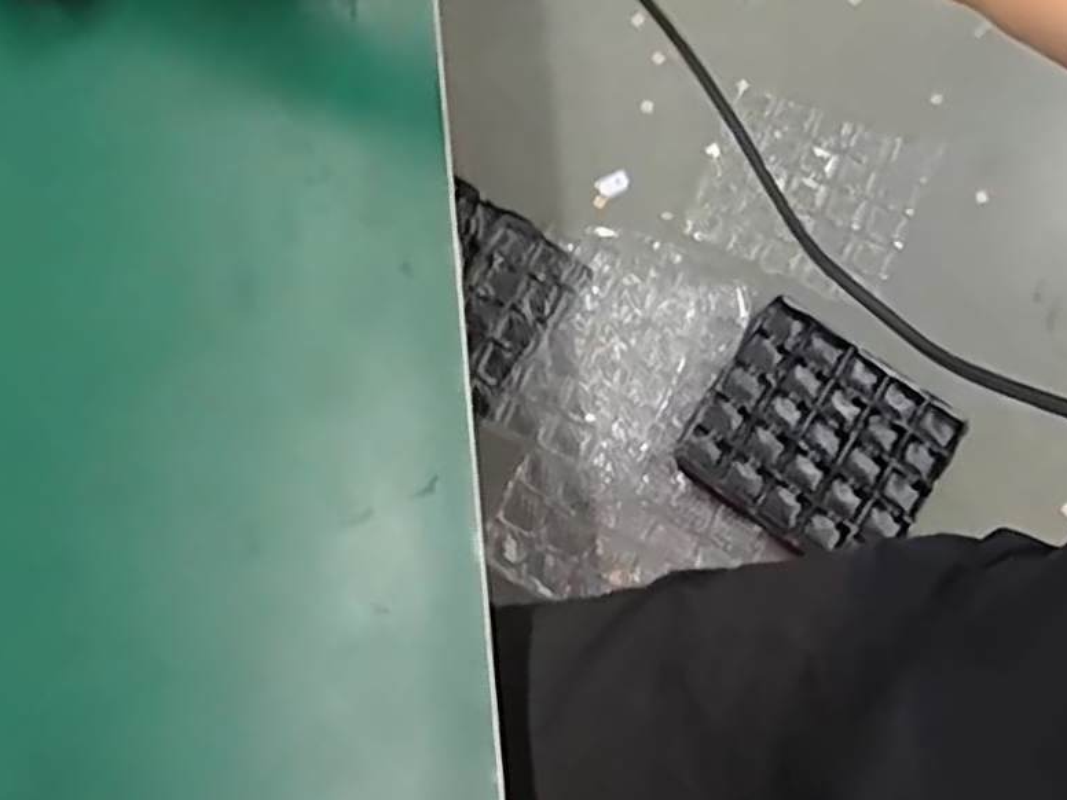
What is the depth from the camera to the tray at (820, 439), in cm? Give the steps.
Edges: (716, 375), (920, 509)
Actual size across the view ≈ 29.2 cm
Size in pixels = √((920 − 716)² + (509 − 375)²) = 244 px
Focal length ≈ 950 px
Distance = focal length × actual size / size in pixels = 950 × 29.2 / 244 = 113.7 cm
